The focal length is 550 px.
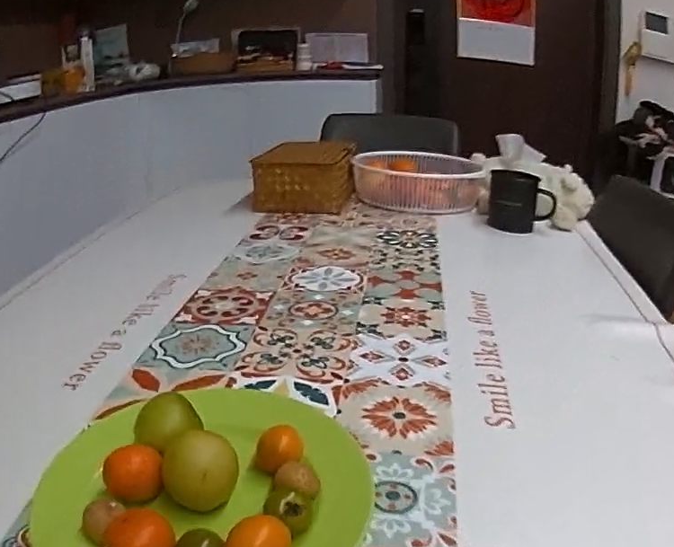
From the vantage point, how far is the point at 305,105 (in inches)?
76.82

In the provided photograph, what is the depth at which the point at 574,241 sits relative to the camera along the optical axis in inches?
35.12

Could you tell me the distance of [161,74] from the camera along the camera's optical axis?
2178 mm

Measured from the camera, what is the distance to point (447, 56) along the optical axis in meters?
2.249

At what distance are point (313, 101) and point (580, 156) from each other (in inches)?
47.98

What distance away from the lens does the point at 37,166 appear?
4.585ft

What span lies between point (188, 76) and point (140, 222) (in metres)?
1.251

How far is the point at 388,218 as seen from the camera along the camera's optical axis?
94.9 cm

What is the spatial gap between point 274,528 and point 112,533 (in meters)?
0.089

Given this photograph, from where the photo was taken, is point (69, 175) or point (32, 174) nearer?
point (32, 174)

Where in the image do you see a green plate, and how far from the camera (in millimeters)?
(339, 498), 311 millimeters

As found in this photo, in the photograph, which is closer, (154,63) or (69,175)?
(69,175)

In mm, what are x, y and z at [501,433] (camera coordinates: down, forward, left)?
(118, 400, -128)

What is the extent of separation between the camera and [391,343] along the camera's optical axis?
1.738 ft

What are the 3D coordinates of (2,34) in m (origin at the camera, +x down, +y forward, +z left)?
(-0.984, 1.680, 1.193)

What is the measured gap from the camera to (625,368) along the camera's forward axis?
1.645 ft

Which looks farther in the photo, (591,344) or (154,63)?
(154,63)

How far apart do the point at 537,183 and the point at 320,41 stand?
1.485 m
